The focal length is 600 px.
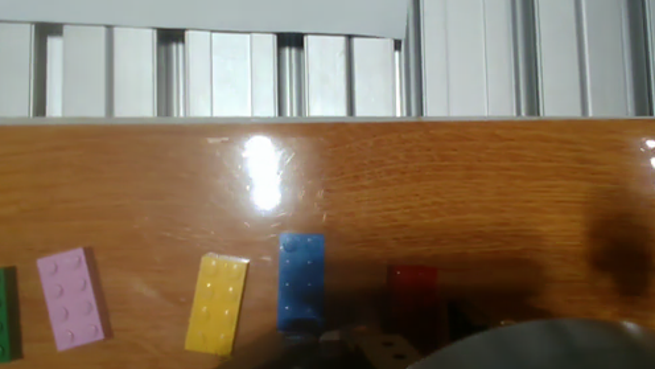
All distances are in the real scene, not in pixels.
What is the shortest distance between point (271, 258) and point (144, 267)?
46 millimetres

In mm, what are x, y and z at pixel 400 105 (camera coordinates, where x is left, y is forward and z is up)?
(-28, 230, 30)

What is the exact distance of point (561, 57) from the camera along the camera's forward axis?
0.773 ft

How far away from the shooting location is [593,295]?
0.746ft

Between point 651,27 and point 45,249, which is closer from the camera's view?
point 45,249

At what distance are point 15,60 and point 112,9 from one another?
41mm

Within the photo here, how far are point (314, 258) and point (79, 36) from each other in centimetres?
12.1

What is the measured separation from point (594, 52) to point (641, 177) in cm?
5.2

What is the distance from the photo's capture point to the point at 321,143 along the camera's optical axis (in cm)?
22.3

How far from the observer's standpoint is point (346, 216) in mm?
222

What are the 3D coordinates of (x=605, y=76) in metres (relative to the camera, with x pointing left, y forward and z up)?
(-0.108, 0.236, 0.042)

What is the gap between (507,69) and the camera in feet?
0.767

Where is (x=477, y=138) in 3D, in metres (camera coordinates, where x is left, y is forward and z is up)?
(-0.057, 0.229, 0.018)

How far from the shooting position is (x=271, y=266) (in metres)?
0.218

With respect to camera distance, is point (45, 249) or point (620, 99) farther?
point (620, 99)

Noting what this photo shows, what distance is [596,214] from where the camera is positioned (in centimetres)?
23.0

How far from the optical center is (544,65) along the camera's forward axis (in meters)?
0.235

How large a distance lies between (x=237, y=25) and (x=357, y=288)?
0.357 feet

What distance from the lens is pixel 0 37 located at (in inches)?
8.66

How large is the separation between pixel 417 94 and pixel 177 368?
0.135 m
